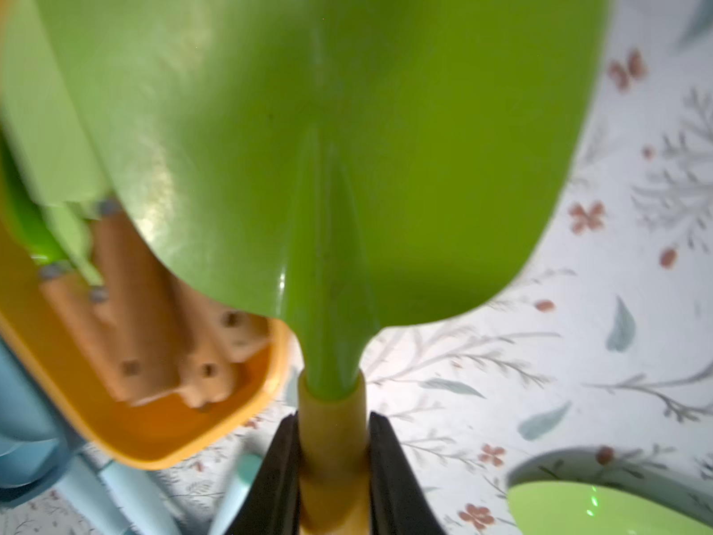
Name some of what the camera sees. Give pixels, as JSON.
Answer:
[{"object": "green shovel", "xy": [340, 162]}]

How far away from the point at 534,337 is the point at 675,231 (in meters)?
0.07

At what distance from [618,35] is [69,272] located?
28.9cm

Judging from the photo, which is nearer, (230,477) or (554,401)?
(554,401)

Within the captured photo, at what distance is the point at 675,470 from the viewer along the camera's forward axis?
6.42 inches

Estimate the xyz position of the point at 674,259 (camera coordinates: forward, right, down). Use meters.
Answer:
(0.139, 0.138, -0.003)

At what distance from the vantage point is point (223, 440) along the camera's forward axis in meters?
0.24

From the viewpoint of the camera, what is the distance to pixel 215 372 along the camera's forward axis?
0.14 metres

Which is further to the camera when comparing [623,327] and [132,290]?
[623,327]

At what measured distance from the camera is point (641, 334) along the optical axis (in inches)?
5.91

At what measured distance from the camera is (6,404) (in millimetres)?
203

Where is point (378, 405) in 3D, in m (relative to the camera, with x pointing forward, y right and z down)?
(0.195, 0.013, 0.082)

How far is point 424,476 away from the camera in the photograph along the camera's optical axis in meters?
0.20

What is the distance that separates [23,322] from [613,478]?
0.34 m

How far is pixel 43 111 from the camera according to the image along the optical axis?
13.4 cm

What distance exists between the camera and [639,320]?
0.15m

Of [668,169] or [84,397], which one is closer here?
[668,169]

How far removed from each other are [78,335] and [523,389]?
25.5cm
